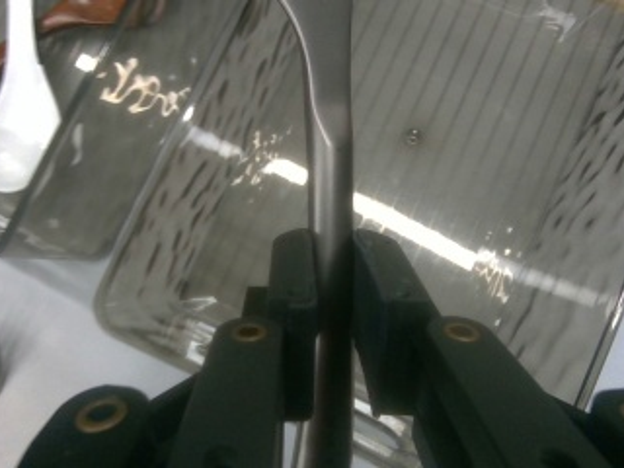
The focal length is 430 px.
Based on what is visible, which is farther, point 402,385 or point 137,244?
point 137,244

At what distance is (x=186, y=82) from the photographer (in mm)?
210

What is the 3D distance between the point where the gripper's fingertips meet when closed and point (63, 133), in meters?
0.105

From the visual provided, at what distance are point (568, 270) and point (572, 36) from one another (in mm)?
128

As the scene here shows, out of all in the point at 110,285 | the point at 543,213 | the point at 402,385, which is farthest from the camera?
the point at 543,213

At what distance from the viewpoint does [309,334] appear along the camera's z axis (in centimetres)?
7.0

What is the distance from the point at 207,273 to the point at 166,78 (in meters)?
0.095

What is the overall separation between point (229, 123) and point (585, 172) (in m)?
0.157

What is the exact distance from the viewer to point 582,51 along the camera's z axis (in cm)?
21.8

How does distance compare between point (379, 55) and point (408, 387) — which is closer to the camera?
point (408, 387)

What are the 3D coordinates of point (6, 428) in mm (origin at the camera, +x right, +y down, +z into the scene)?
(-158, 101, 211)

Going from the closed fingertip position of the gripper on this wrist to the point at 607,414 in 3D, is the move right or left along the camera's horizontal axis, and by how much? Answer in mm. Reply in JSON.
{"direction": "right", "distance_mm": 34}

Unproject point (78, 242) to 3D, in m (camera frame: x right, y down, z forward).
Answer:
(-0.105, 0.004, 0.185)

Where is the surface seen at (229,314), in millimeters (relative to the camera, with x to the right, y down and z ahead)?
(-41, 40, 208)

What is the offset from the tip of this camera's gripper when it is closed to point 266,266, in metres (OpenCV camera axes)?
(-0.027, 0.009, 0.097)

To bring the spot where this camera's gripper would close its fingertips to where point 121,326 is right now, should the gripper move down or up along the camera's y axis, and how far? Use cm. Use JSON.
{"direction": "down", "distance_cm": 2.5}

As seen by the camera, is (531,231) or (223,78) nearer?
(223,78)

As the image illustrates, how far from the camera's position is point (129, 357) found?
0.213 metres

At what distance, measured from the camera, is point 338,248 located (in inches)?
3.37

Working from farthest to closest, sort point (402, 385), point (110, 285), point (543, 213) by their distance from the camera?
1. point (543, 213)
2. point (110, 285)
3. point (402, 385)

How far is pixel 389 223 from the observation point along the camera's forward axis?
214 mm

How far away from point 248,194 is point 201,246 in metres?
0.036

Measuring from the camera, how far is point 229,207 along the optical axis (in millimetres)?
215

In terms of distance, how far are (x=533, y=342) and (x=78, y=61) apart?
0.262 metres

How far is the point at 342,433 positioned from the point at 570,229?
14.5 centimetres

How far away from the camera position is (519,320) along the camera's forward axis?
0.633 ft

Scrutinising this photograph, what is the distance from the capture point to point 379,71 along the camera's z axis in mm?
220
